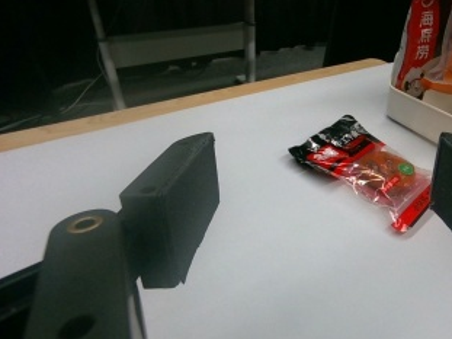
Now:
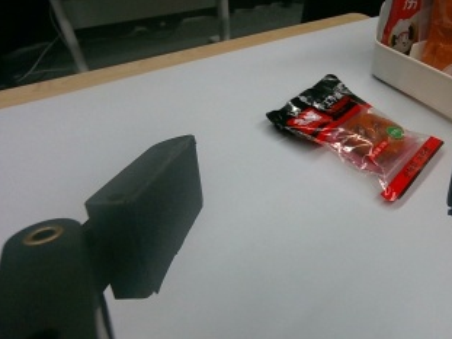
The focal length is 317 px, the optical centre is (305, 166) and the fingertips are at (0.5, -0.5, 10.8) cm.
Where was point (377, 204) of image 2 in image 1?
[387, 234]
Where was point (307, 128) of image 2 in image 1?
[325, 163]
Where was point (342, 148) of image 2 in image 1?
[357, 181]
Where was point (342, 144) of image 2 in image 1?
[356, 178]
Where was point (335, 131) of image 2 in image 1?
[350, 166]
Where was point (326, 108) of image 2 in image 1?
[343, 145]
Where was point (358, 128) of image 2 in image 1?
[372, 164]
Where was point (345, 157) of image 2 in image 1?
[359, 191]
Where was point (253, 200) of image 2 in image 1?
[273, 225]
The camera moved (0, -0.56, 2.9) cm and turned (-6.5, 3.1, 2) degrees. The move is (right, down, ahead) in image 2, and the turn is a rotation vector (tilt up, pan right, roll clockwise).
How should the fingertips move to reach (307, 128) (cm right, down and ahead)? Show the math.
Match in image 1: (325, 163)
Lens distortion: small
Without the rotation = (325, 163) rotated by (6.5, -3.1, -2) degrees = (307, 126)
Shift in y = 126 − 128 = -2 px, too small to triangulate
Depth by eye ≈ 31.7 cm
Right of the camera = (x − centre x) × depth ÷ focal length = (307 − 305) × 31.7 ÷ 317 = 0.2 cm
Down from the camera = (y − centre y) × depth ÷ focal length = (128 − 166) × 31.7 ÷ 317 = -3.8 cm
Offset = (right, down, depth) − fingertips = (0.2, -3.8, 31.7) − (0.5, -0.5, 10.8) = (-0.3, -3.3, 20.9) cm
Between the fingers? no
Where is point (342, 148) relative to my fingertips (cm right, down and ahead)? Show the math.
Match in image 1: (357, 181)
Lens distortion: small
Without the rotation = (357, 181) rotated by (6.5, -3.1, -2) degrees = (339, 143)
Shift in y = 143 − 148 = -5 px, too small to triangulate
Depth by eye ≈ 30.3 cm
Right of the camera = (x − centre x) × depth ÷ focal length = (342 − 305) × 30.3 ÷ 317 = 3.5 cm
Down from the camera = (y − centre y) × depth ÷ focal length = (148 − 166) × 30.3 ÷ 317 = -1.7 cm
Offset = (right, down, depth) − fingertips = (3.5, -1.7, 30.3) − (0.5, -0.5, 10.8) = (3.0, -1.2, 19.5) cm
Between the fingers? no
